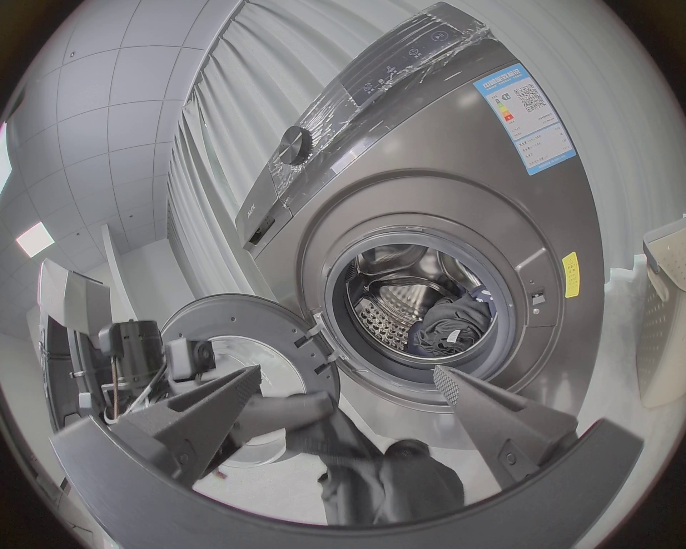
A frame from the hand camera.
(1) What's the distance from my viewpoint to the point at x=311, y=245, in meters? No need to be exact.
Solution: 0.33 m.
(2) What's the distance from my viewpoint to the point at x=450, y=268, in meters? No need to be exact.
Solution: 0.47 m.
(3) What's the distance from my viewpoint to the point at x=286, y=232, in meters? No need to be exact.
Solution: 0.33 m.
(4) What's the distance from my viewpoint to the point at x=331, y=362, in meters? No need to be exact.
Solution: 0.40 m.
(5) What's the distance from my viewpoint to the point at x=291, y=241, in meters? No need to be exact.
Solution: 0.34 m.
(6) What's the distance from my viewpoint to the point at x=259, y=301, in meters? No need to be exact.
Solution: 0.37 m.
